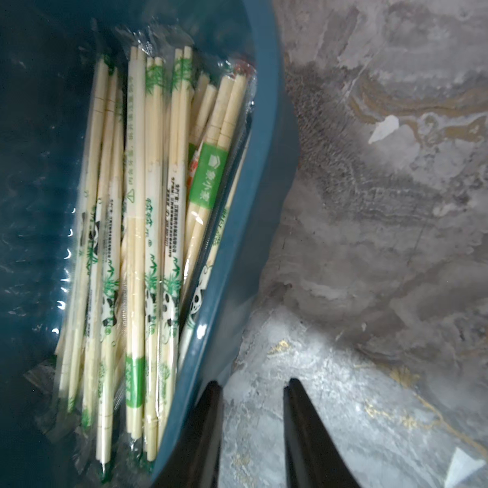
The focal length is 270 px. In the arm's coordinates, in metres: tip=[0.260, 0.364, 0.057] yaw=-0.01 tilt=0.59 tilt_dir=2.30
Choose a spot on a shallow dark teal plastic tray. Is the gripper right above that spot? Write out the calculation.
Shallow dark teal plastic tray: pixel (20, 68)
Spot straight below the gripper: (295, 347)
Offset right in the picture ≈ -0.119 m
Offset up in the picture ≈ 0.126 m
Picture right, in the arm's axes = (cos(yaw), sin(yaw)) = (cos(-0.01), sin(-0.01)) = (1.000, -0.010)
Picture up, in the arm's axes = (-sin(yaw), cos(yaw)) = (0.010, 1.000)
Move = offset right · picture right + offset up · picture up = -0.119 · (1.000, -0.010) + 0.126 · (0.010, 1.000) = (-0.118, 0.127) m
New position = tip + move = (0.260, 0.364) + (-0.118, 0.127) = (0.142, 0.491) m
Length of the move = √((-0.118)² + 0.127²) = 0.173 m
Lined up (within 0.02 m)? 0.173 ≥ 0.02, so no
